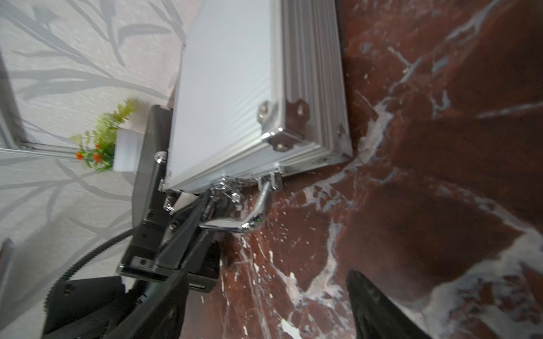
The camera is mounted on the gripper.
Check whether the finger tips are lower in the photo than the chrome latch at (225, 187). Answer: Yes.
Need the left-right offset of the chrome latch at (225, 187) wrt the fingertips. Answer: 3.7 centimeters left.
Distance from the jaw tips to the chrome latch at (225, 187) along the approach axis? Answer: 8.2 centimeters.
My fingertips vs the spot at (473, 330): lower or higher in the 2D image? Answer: Higher.
